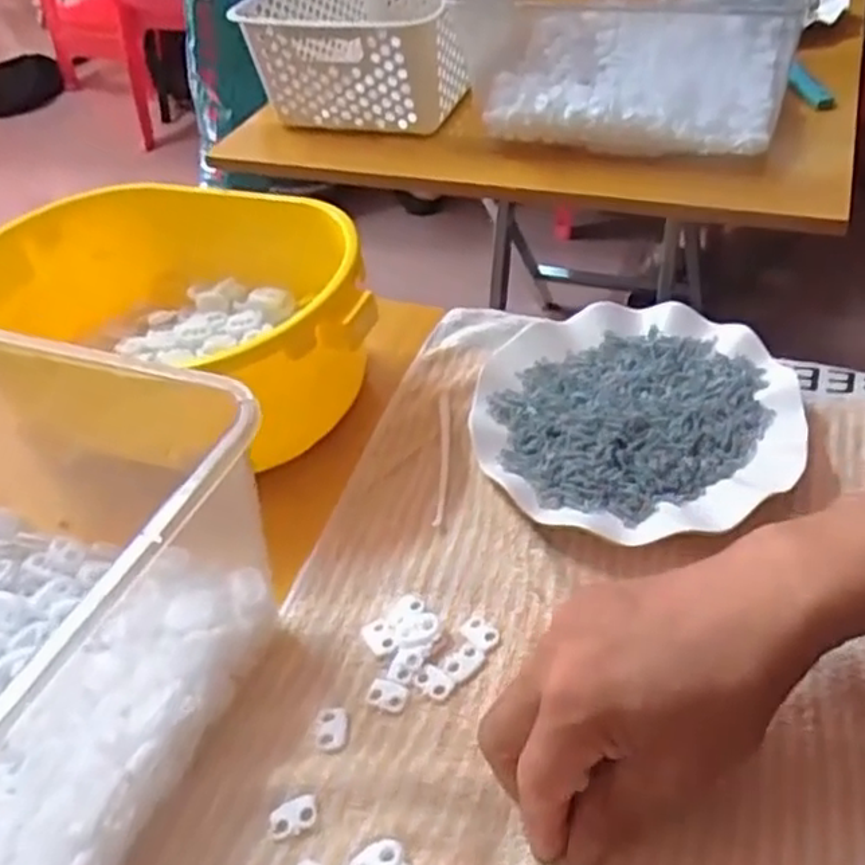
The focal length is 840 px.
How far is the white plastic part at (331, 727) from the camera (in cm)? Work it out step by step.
Edge pixels: (332, 707), (332, 752)
Real size ≈ 2.0 cm
Size in pixels = 752 - 707 = 45 px
Depth = focal length · real size / size in pixels = 840 · 2.0 / 45 = 37.3 cm
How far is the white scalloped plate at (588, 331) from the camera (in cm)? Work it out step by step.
Edge pixels: (467, 422), (807, 422)
Real size ≈ 19.6 cm
Size in pixels = 807 - 467 = 340 px
Depth = focal length · real size / size in pixels = 840 · 19.6 / 340 = 48.4 cm
